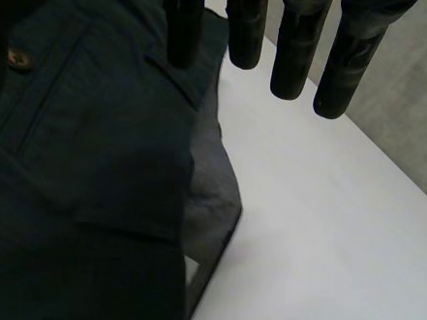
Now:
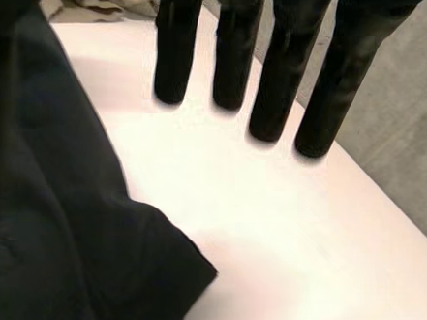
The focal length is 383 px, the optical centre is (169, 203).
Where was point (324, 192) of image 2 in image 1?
[324, 134]
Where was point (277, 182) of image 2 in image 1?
[281, 119]
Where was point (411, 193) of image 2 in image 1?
[401, 143]
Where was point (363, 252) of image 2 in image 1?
[366, 188]
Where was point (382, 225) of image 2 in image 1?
[378, 169]
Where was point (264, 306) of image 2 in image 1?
[286, 221]
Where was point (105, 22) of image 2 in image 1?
out of view
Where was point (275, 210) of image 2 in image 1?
[283, 142]
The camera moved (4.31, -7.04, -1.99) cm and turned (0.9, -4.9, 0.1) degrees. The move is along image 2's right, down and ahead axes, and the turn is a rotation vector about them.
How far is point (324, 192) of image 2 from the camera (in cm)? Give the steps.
Match in image 1: (324, 134)
Lens distortion: small
With the camera's turn undone = (324, 134) rotated by (-0.9, 4.9, -0.1) degrees = (363, 137)
Disparity in y = 137 − 192 = -55 px
Pixels from centre = 137 − 203 = -66 px
Depth = (focal length × move down − pixels from centre × move ahead) ÷ disparity = (383 × (-7.04) − (-66) × (-1.99)) ÷ (-55) = (-2696.32 − 131.34) ÷ (-55) = -2827.66 ÷ (-55) = 51.4 cm
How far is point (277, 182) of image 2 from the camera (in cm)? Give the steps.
Match in image 1: (281, 119)
Lens distortion: small
With the camera's turn undone = (281, 119) rotated by (-0.9, 4.9, -0.1) degrees = (317, 123)
Disparity in y = 123 − 182 = -59 px
Pixels from centre = 123 − 203 = -80 px
Depth = (focal length × move down − pixels from centre × move ahead) ÷ disparity = (383 × (-7.04) − (-80) × (-1.99)) ÷ (-59) = (-2696.32 − 159.2) ÷ (-59) = -2855.52 ÷ (-59) = 48.4 cm
